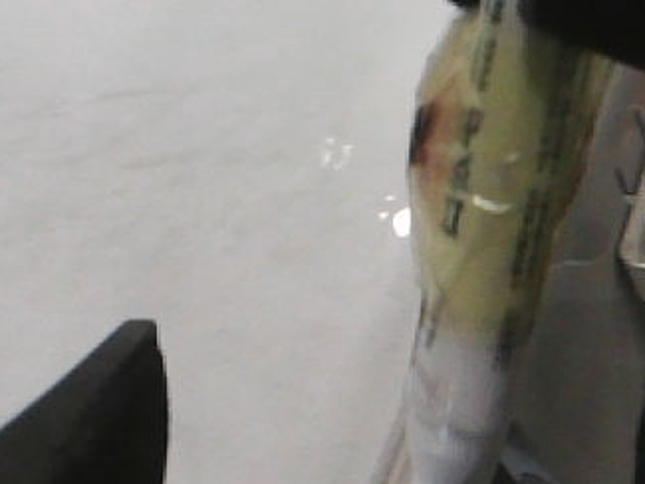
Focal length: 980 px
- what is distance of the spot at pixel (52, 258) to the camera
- About 235 millimetres.
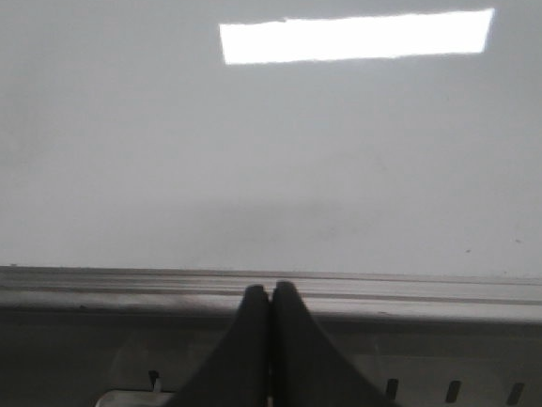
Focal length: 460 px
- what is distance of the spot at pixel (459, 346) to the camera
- About 218 millimetres.
